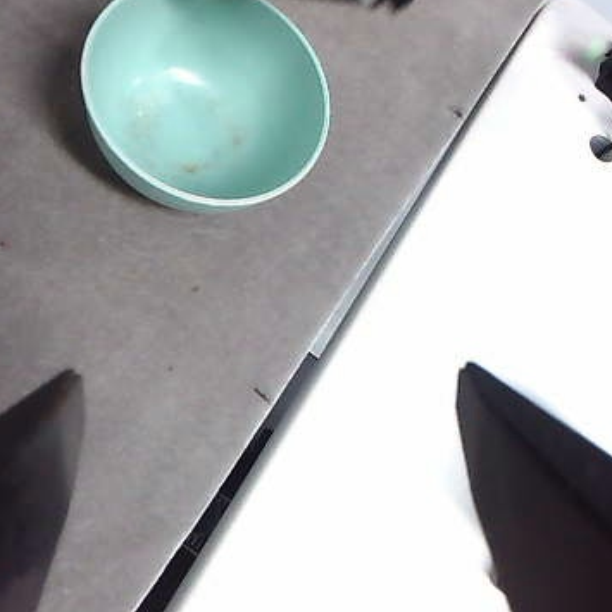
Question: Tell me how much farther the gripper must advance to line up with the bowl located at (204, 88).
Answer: 312 mm

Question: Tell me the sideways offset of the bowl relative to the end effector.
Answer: Left: 38 mm

